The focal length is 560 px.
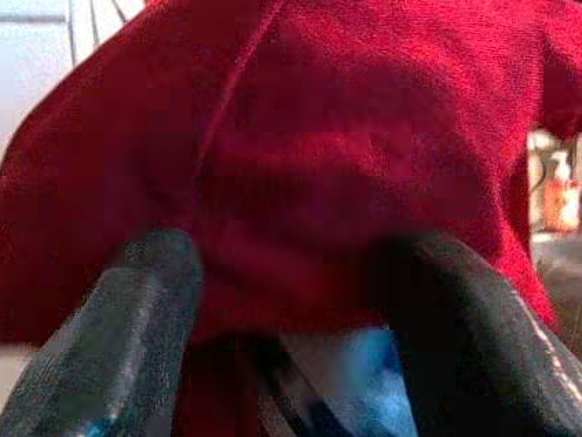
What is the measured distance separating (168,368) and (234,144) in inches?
1.79

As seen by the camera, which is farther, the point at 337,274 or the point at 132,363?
the point at 337,274

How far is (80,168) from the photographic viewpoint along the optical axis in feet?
0.361

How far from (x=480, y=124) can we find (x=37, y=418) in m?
0.085

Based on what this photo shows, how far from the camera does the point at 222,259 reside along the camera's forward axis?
0.106 m

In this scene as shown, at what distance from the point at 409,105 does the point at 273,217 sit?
3.2cm

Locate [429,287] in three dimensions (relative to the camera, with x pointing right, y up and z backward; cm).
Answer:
(2.0, -1.0, -8.6)

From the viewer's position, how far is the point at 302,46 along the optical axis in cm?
10.0

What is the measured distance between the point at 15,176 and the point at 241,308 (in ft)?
0.185

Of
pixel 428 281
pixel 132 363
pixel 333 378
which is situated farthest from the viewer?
pixel 333 378

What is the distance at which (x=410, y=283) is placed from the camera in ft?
0.307

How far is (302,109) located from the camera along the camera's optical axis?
0.102 meters

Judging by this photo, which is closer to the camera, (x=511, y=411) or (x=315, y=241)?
(x=511, y=411)

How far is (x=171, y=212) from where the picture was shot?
0.349 feet

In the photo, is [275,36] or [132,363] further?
[275,36]

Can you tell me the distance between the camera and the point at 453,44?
105 millimetres

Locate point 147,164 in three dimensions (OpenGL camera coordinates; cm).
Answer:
(-2.7, 1.0, -10.6)

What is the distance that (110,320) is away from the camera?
0.219 ft

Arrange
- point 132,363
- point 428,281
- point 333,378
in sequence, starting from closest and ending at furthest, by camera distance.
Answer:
point 132,363 < point 428,281 < point 333,378

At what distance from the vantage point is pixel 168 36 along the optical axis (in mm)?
108

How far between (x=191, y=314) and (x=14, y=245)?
0.152ft

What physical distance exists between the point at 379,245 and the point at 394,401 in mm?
33

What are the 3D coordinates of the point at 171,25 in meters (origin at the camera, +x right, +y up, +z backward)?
(-0.024, 0.039, -0.109)
